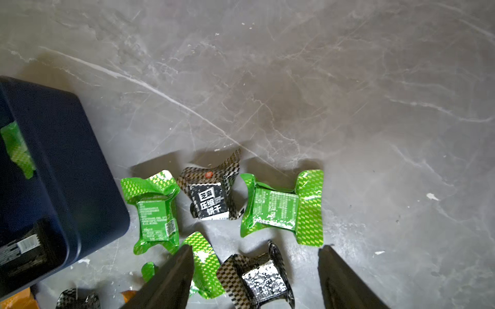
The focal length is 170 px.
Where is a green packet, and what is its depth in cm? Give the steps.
Pixel: (284, 208)
Opposite edges: (246, 208), (320, 208)
Size in pixels = 320 - 246 = 74 px
Actual size ≈ 7.4 cm
Depth = focal length * actual size / size in pixels = 170 * 7.4 / 74 = 17.0 cm
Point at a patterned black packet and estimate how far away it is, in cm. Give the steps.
Pixel: (205, 185)
Opposite edges: (180, 187), (232, 184)
Size in pixels = sqrt((232 - 180)^2 + (187 - 184)^2) = 52 px
Actual size ≈ 5.0 cm
Depth = focal length * actual size / size in pixels = 170 * 5.0 / 52 = 16.3 cm
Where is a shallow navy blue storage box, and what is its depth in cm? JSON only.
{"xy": [71, 195], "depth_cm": 16.4}
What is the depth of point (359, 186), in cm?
17.0
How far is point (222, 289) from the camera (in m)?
0.19
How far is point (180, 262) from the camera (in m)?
0.08
